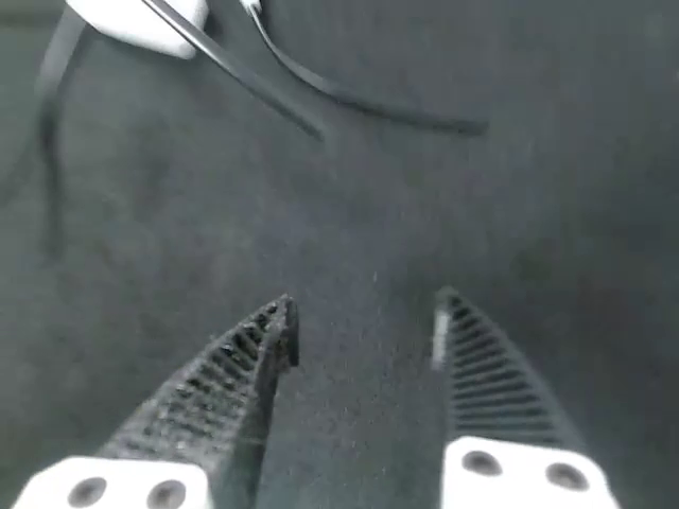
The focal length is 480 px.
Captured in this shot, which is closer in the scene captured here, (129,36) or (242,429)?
(242,429)

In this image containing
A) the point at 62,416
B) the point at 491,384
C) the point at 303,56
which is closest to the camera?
the point at 491,384

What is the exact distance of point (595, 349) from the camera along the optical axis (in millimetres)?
181

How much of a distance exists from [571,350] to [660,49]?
0.133 meters

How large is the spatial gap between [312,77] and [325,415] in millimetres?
138

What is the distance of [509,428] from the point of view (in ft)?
0.288

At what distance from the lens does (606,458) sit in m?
0.173

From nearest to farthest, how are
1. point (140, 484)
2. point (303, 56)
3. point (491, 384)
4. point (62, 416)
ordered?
1. point (140, 484)
2. point (491, 384)
3. point (62, 416)
4. point (303, 56)

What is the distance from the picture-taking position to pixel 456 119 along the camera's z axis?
20.0 cm

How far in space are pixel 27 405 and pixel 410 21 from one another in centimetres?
22.0

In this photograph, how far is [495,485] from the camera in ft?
0.240

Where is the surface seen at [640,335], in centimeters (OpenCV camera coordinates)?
(11.5, 3.3, 18.1)

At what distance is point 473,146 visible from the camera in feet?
0.649

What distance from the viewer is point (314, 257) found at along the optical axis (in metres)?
0.192

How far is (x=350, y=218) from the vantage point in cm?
19.5

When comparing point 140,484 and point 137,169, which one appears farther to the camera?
point 137,169

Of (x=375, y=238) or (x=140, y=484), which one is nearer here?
(x=140, y=484)

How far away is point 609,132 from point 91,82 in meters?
0.218

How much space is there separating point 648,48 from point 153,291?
22.8 centimetres

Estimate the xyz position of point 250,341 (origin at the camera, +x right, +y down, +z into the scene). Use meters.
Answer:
(-0.018, 0.021, 0.108)

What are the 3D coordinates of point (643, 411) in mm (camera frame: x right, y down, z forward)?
(113, 60, 176)

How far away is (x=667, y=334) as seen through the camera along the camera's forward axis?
18.1 centimetres

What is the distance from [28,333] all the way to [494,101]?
21.0 centimetres
